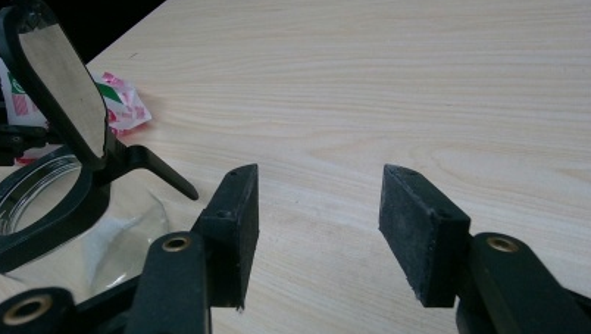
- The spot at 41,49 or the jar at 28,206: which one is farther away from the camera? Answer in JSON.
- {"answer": "jar at 28,206"}
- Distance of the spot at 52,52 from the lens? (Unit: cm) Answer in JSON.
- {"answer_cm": 14.3}
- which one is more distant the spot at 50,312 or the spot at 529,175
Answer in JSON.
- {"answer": "spot at 529,175"}
